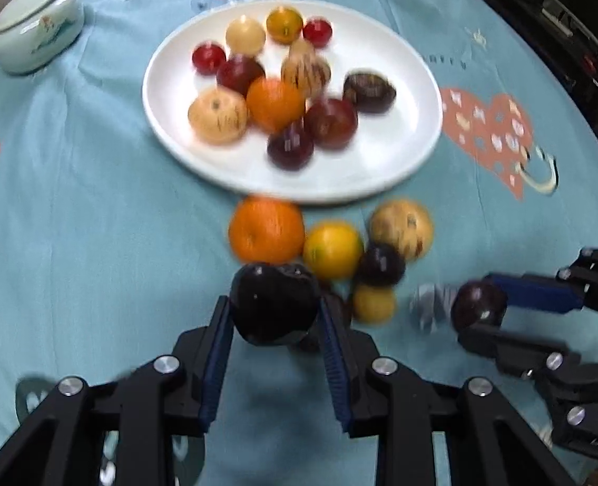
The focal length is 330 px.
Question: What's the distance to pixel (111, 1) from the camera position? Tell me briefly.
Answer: 305mm or so.

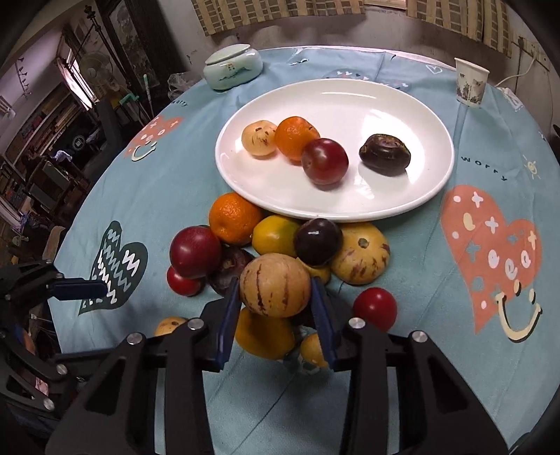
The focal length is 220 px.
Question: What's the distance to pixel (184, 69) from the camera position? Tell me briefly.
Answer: 1168mm or so.

